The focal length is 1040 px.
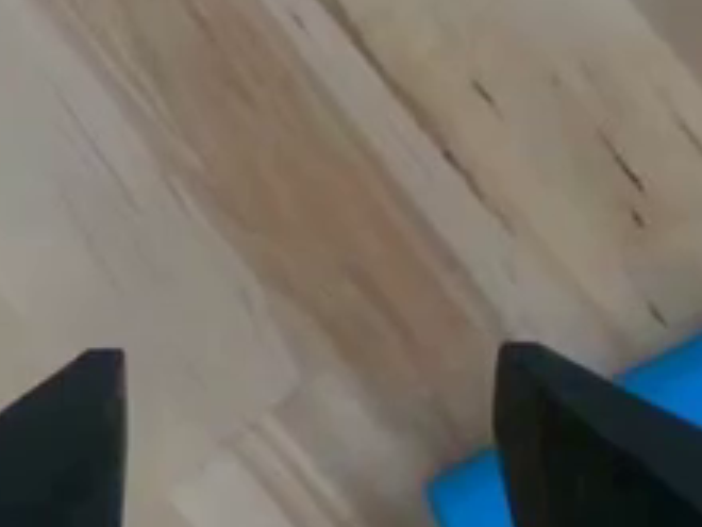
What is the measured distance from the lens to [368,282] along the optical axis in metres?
0.212

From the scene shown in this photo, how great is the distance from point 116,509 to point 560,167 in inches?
5.39

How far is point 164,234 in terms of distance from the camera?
20.9cm

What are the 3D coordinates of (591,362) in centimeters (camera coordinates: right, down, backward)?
(4.7, 2.0, -21.7)

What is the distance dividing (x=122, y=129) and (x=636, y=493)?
0.490 ft

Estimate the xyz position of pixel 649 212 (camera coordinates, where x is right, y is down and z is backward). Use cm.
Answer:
(5.8, -1.0, -21.3)

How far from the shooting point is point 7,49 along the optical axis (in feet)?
0.664

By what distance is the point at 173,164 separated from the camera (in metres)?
0.207

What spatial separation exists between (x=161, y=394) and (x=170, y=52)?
7.0cm

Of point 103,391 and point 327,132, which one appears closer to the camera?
point 103,391

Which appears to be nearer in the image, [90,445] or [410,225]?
[90,445]

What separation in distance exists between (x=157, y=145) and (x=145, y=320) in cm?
3.6

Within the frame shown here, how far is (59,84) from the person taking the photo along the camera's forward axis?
0.669 feet

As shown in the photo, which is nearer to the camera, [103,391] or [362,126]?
[103,391]

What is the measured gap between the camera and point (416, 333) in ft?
0.703

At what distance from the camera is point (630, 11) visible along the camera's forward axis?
0.208 m

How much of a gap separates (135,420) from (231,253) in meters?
0.040

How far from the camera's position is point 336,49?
0.206m

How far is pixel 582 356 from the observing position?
21.6 cm

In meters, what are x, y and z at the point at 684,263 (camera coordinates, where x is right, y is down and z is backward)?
(0.065, 0.000, -0.215)
